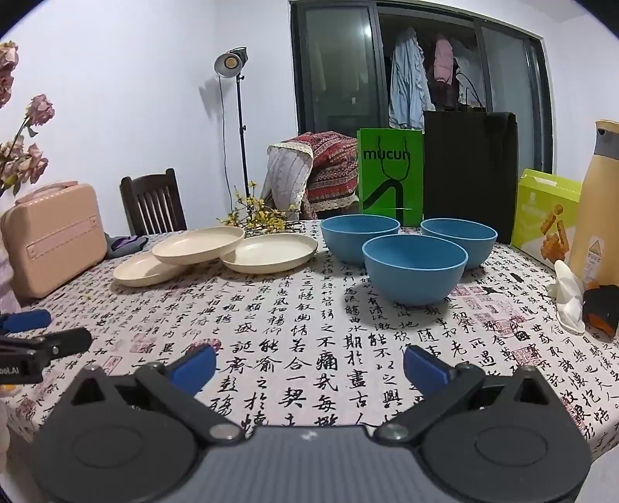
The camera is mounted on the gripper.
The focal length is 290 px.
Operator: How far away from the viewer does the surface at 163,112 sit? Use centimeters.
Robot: The camera is 122 cm from the surface at 163,112.
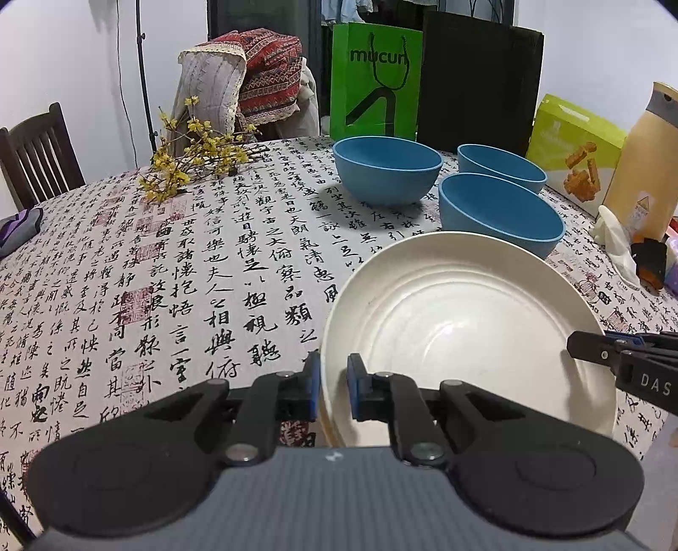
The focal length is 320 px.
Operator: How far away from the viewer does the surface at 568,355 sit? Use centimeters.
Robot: The camera is 18 cm from the surface at 568,355.
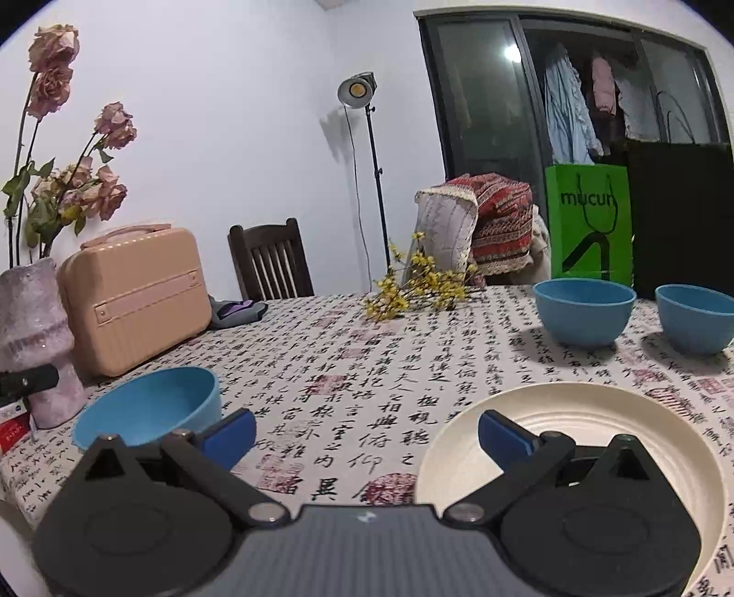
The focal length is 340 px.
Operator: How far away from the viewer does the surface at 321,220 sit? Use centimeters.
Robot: The camera is 171 cm from the surface at 321,220.
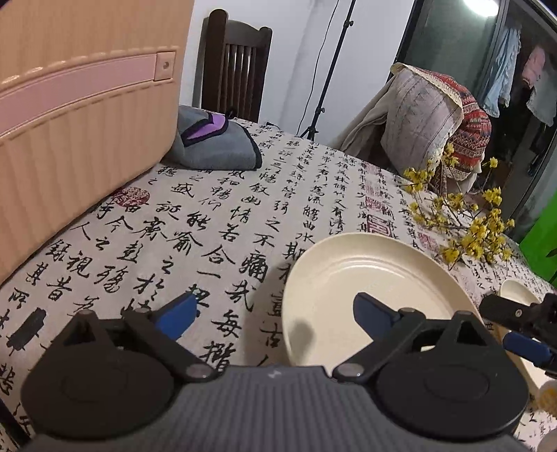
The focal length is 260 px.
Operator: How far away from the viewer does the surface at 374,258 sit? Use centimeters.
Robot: The camera is 24 cm from the surface at 374,258.
